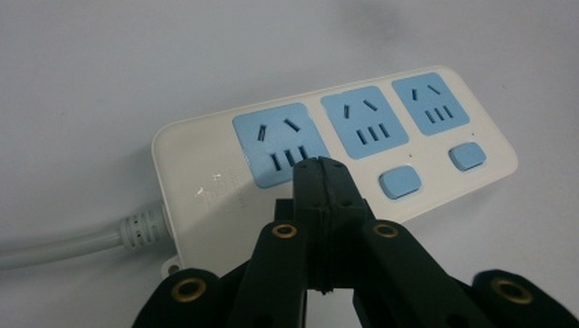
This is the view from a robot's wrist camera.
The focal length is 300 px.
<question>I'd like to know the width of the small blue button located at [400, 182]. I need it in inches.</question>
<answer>Around 0.5 in</answer>
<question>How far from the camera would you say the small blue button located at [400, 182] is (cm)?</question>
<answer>Around 12.8 cm</answer>
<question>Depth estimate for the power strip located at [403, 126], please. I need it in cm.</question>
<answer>Around 14.2 cm</answer>
